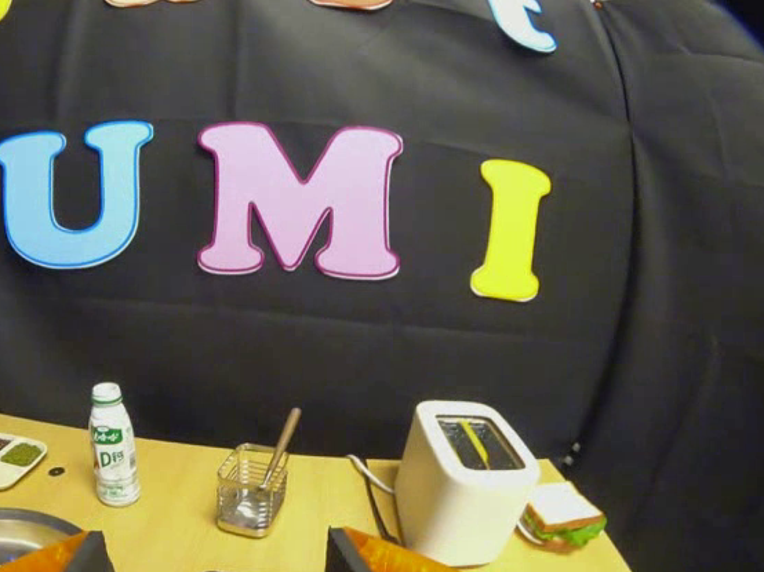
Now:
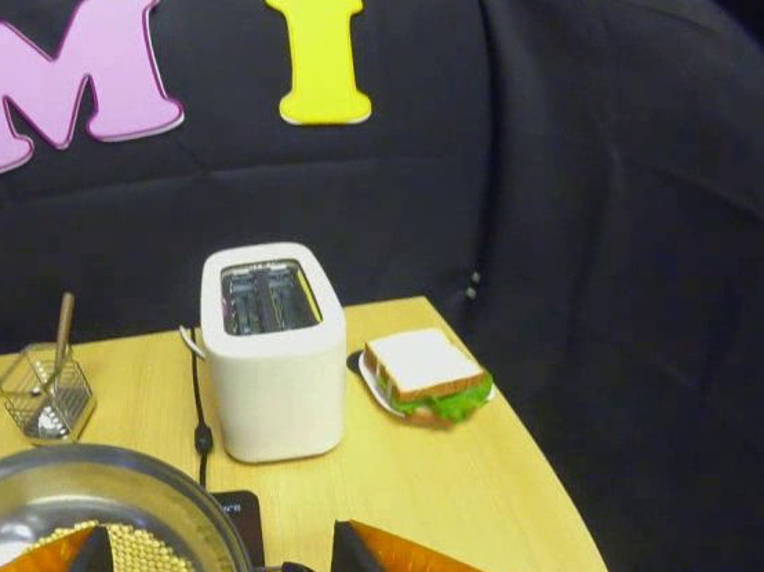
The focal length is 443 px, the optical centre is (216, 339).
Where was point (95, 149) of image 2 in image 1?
[316, 279]
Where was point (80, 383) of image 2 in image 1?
[280, 487]
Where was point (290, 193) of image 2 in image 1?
[458, 356]
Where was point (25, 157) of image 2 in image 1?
[253, 268]
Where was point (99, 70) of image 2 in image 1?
[340, 207]
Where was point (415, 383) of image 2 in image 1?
[557, 519]
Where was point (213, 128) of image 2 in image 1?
[415, 285]
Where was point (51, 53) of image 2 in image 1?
[303, 175]
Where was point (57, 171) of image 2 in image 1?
[271, 286]
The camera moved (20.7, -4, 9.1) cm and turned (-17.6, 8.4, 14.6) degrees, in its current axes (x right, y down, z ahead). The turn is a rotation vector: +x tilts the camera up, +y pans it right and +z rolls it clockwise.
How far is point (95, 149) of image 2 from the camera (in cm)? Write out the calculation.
Same point in image 1: (316, 279)
Lens distortion: too large to triangulate
Estimated depth ≈ 65.2 cm
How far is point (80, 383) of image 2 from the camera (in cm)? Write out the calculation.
Same point in image 1: (280, 487)
Lens distortion: too large to triangulate
Estimated depth ≈ 54.3 cm
